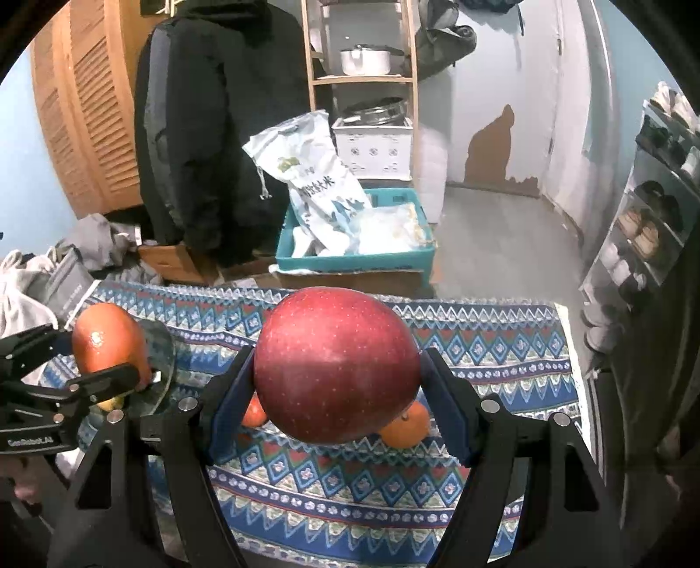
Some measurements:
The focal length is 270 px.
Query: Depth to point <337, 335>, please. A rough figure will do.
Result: 9 cm
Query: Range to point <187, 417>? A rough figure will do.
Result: 6 cm
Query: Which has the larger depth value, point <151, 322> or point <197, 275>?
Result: point <197, 275>
